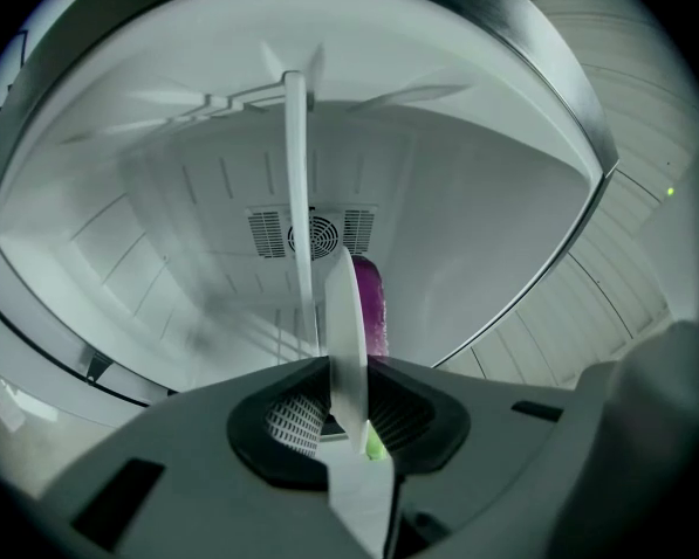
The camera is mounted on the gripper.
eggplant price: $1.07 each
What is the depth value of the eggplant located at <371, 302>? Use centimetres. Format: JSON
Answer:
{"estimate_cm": 13.8}
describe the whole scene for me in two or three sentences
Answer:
this is a wide, fisheye-style view looking past a gripper into a white, mostly empty cavity with a metallic rim. a purple eggplant with a green end is held at the gripper, and a round fan vent with slatted grilles on both sides sits on the back wall. a pale ribbed surface is visible off to the right.
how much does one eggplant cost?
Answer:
one eggplant costs $1.07.
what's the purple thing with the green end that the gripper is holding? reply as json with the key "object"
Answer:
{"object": "eggplant"}
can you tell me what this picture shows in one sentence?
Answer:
a gripper is holding a purple eggplant in front of an open, pale cavity with a vent at the back.
